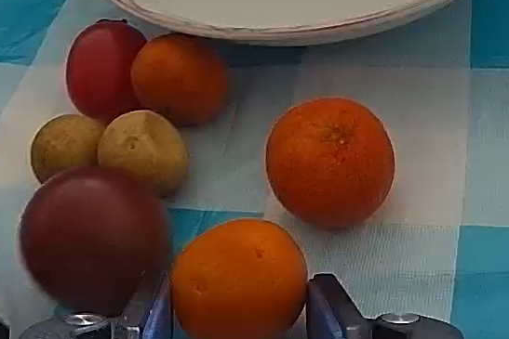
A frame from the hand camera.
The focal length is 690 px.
Input: Distance of the deep orange fruit located at (332, 162) from the lens in mm?
Output: 174
Input: How far away does the lighter orange fruit located at (239, 279) sit from the point where this was shot in mm?
Output: 133
Input: Is the deep orange fruit located at (332, 162)'s width under 67 mm? Reply YES or NO.
Output: YES.
Input: What's the distance to the red tomato located at (100, 60) from the camera position in mm?
Output: 229
